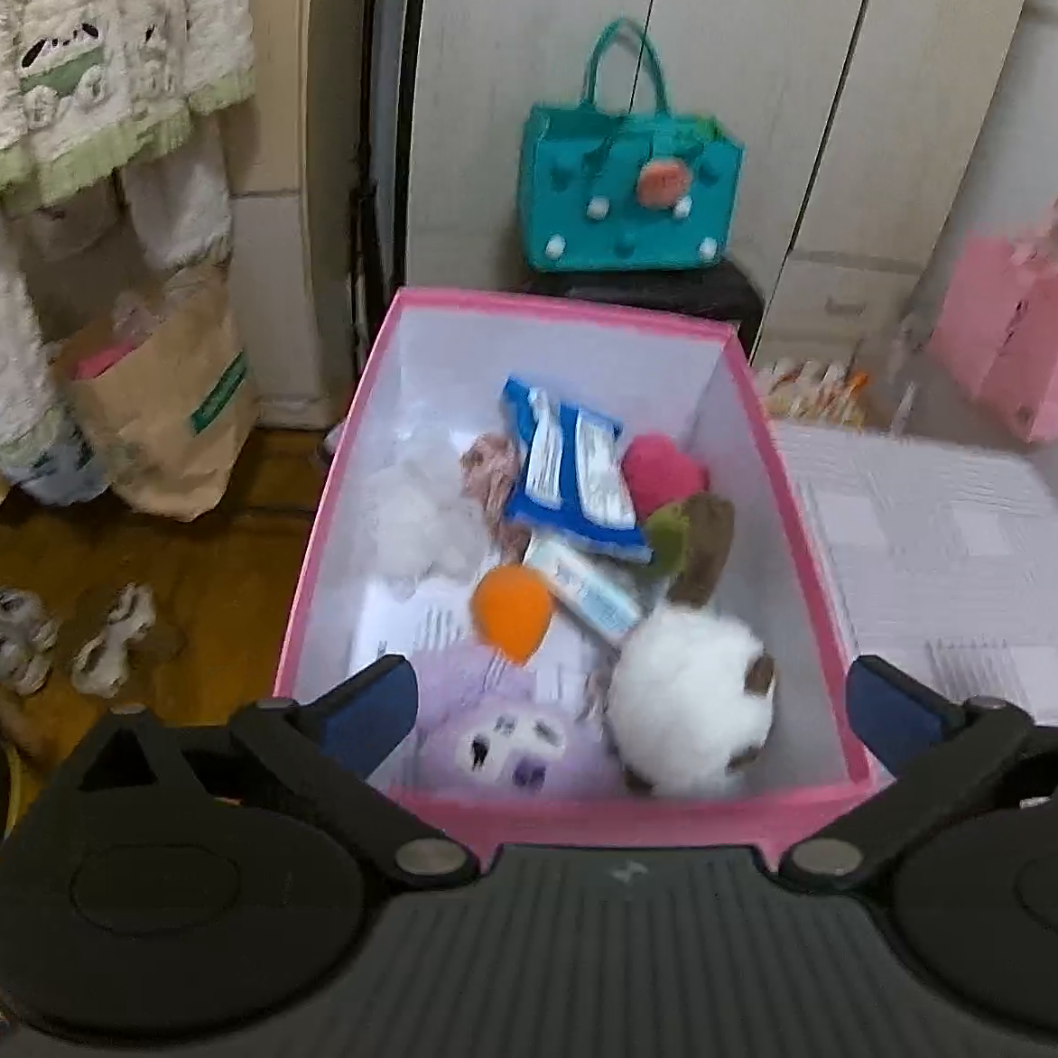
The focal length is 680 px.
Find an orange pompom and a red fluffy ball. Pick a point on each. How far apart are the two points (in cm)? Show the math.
Orange pompom: at (513, 614), depth ≈ 31.5 cm
Red fluffy ball: at (664, 472), depth ≈ 39.6 cm
Offset in the image plane ≈ 10.4 cm
Depth offset = 39.6 − 31.5 = 8.1 cm
Straight-line distance = √(offset in the image plane² + depth offset²) = √(10.4² + 8.1²) = 13.2 cm
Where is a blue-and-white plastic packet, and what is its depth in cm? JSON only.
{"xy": [570, 477], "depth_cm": 36.4}
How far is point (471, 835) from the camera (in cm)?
19.1
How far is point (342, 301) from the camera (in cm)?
121.4
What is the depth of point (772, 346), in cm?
130.7
